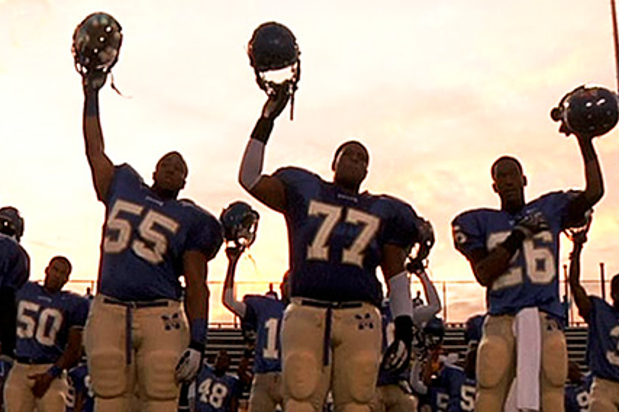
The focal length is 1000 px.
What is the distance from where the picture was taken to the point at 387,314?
848 centimetres

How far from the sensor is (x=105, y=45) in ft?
19.6

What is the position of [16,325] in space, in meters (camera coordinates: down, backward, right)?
(0.90, -7.39, -2.20)

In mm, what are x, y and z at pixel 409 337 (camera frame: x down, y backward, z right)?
(763, -5812, 581)

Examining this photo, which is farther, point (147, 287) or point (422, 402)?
point (422, 402)

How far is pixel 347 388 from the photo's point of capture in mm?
5591

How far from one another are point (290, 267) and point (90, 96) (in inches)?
62.8

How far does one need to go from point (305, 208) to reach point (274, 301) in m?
3.33

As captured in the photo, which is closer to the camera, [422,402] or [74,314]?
[74,314]

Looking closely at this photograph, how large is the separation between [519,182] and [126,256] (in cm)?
263

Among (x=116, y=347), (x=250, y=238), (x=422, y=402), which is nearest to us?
(x=116, y=347)

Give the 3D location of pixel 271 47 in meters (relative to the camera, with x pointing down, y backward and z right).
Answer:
(-0.92, -5.81, -0.22)

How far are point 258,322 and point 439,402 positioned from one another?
3.85 metres

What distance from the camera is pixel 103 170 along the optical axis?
600cm

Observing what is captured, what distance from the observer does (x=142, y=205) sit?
5.90 metres

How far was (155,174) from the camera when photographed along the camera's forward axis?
6097mm

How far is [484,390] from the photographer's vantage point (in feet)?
20.4

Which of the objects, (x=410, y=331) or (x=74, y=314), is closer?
(x=410, y=331)

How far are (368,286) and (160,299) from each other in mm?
1212

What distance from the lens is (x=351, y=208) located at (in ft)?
19.0

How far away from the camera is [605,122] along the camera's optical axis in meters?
6.29

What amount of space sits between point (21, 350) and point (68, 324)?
0.44 m

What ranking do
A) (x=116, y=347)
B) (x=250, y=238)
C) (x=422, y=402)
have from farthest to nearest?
(x=422, y=402) > (x=250, y=238) > (x=116, y=347)
